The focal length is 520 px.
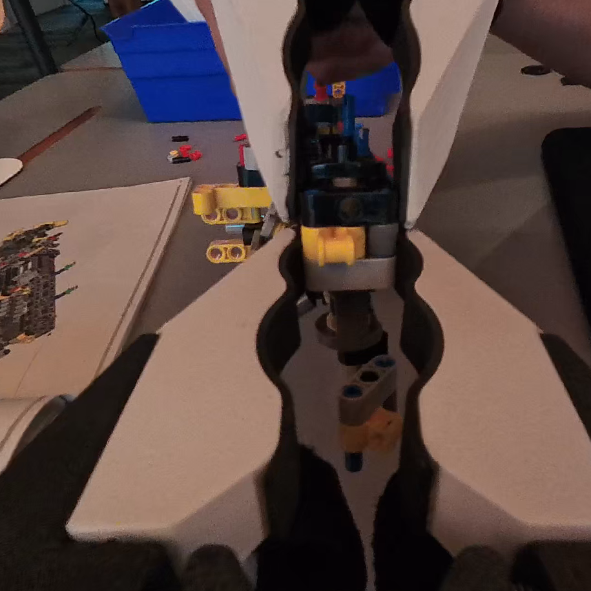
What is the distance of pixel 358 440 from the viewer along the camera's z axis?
0.432 ft

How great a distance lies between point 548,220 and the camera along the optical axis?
34.5 cm

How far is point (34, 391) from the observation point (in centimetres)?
29.3

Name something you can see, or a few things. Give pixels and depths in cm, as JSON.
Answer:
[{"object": "blue bin", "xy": [166, 68], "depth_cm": 54.4}, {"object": "long black lego assembly", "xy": [345, 216], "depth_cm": 11.9}, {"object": "open instruction booklet", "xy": [5, 296], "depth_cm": 37.0}]

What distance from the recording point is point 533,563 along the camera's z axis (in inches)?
2.39

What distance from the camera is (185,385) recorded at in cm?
8.6

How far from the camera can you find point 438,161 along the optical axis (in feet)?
0.399

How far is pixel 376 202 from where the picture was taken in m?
0.118

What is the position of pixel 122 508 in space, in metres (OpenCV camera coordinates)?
(-0.021, 0.027, 0.069)

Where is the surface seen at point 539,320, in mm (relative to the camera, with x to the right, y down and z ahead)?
(137, 14, 274)

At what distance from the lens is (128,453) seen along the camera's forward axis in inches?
3.00
